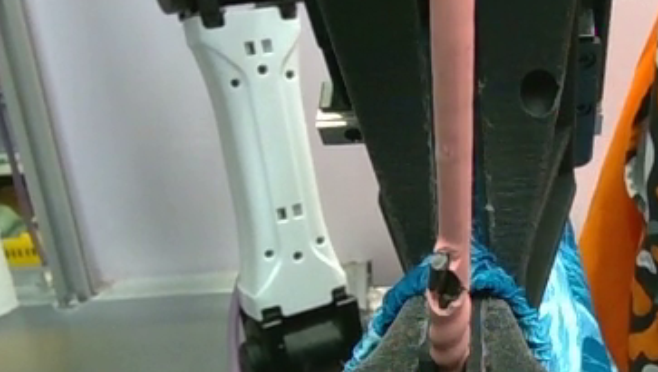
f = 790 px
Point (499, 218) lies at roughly 164 mm from the camera.
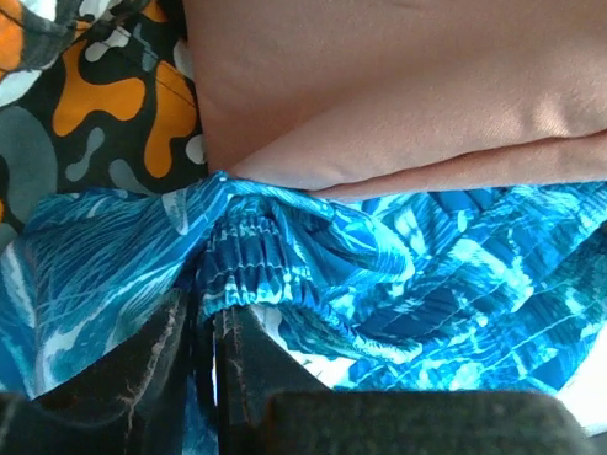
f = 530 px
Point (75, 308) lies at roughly 141 mm from the camera.
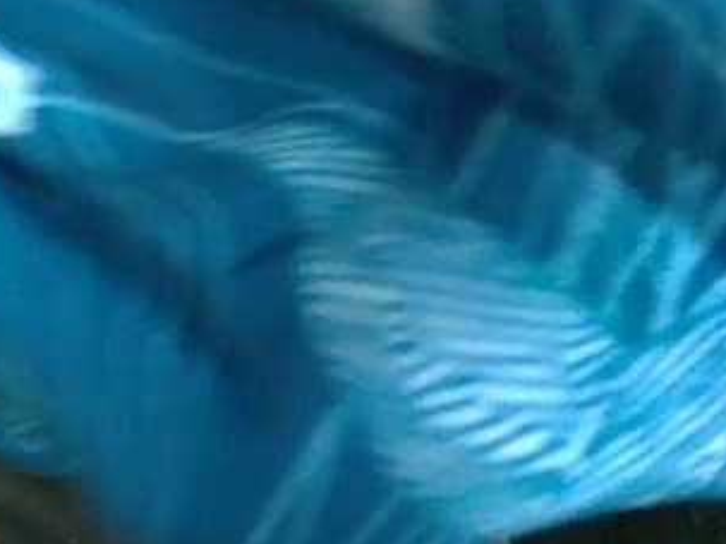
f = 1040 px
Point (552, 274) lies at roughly 64 mm from the camera.
